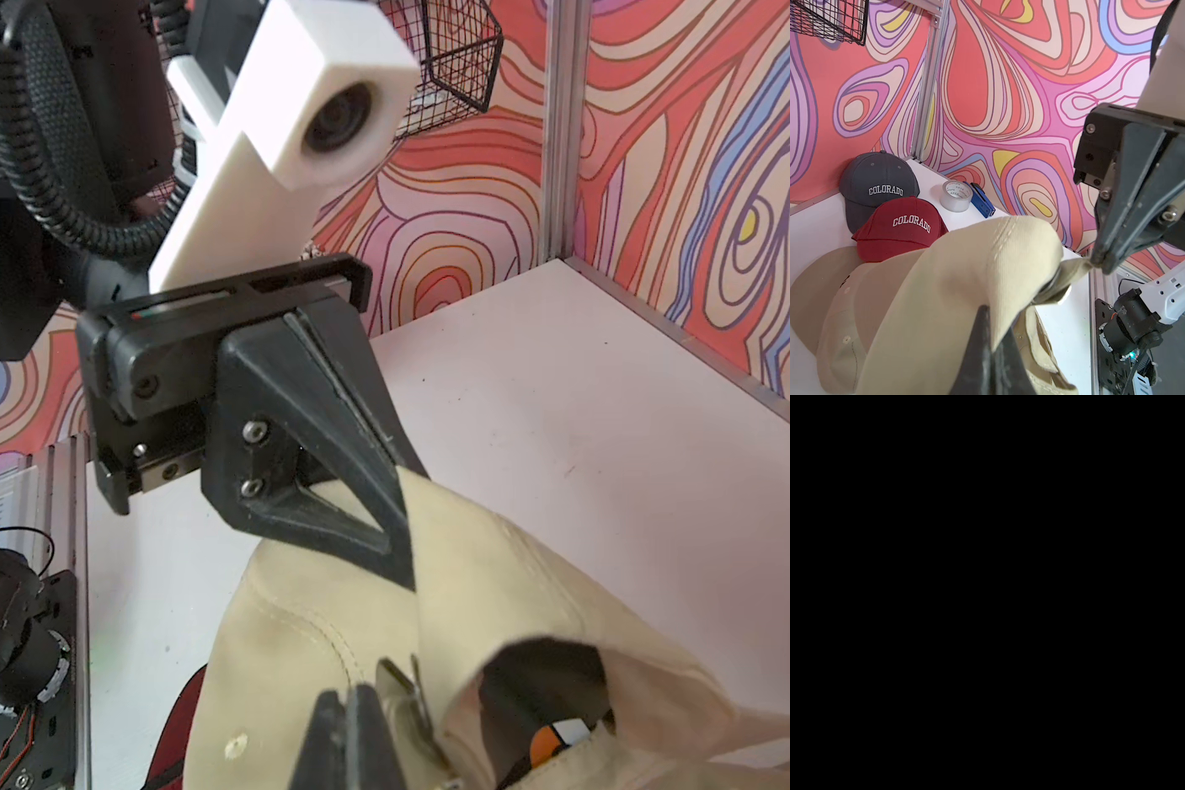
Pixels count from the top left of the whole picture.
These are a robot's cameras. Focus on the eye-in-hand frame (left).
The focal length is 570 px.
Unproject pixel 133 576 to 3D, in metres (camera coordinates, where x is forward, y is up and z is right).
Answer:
(0.566, -0.175, -0.273)

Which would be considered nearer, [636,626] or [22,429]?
[636,626]

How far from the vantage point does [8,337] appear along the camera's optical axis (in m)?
0.222

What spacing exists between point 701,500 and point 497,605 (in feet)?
1.665

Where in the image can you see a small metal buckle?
[423, 715]

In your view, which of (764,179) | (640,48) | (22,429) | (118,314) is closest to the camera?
(118,314)

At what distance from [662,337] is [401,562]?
63.9cm

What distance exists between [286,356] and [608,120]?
0.707m

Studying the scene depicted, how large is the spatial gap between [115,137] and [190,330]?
8.7 centimetres

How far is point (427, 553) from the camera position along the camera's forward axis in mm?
128

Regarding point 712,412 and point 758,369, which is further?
point 758,369

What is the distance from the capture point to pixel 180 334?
5.87 inches

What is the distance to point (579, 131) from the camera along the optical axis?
2.529ft

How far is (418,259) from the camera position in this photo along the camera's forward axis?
0.806 m

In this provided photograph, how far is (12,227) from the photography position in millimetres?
207

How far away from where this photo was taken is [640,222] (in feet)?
2.424

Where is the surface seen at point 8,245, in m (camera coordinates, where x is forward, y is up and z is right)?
(0.207, 0.053, -0.150)

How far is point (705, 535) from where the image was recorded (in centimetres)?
52.2
